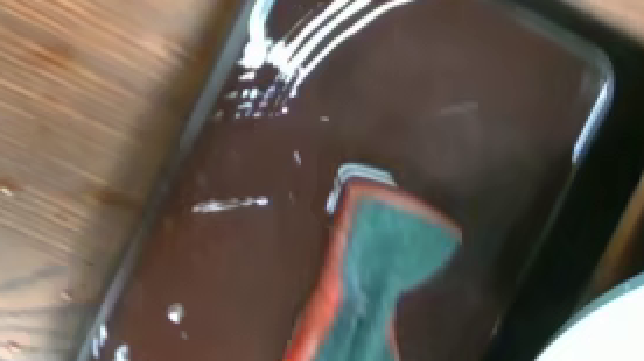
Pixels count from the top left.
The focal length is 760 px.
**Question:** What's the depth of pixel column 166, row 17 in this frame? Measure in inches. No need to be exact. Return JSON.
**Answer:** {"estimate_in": 13}

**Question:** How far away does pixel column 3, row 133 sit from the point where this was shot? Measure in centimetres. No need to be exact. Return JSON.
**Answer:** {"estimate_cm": 32}

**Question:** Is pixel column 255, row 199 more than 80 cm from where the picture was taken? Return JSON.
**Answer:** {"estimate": false}

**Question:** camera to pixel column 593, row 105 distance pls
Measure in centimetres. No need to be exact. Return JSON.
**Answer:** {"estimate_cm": 36}

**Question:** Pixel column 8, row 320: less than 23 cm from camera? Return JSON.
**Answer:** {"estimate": false}

